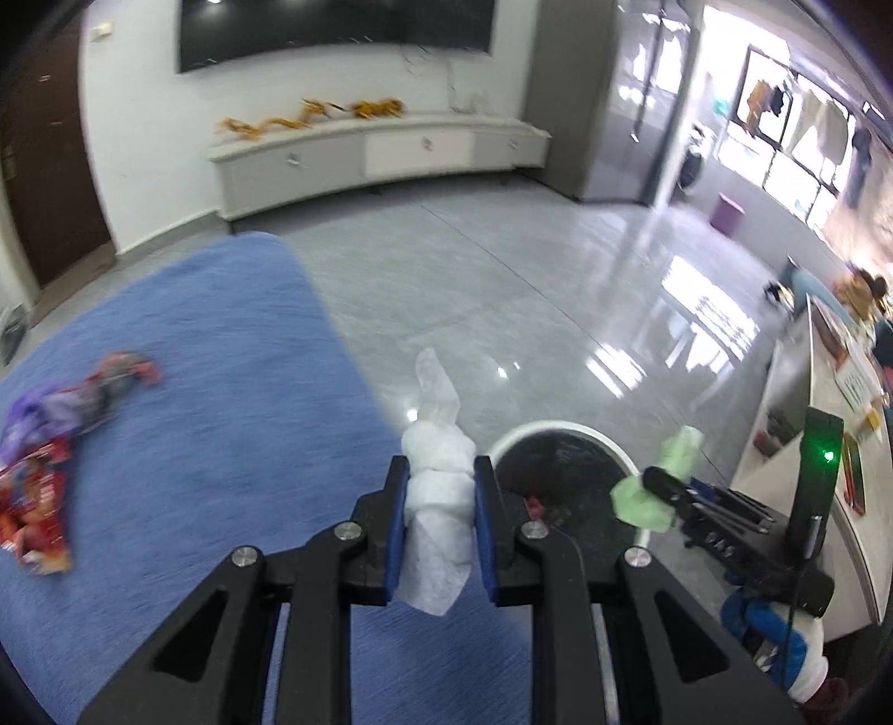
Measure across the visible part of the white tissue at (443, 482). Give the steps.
Real size ≈ 2.2 cm
Opposite edges: (409, 480), (474, 484)
Size in pixels = √((474 − 409)² + (484 − 480)²) = 65 px
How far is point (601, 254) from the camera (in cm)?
134.8
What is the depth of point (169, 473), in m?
0.156
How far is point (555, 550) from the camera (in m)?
0.074
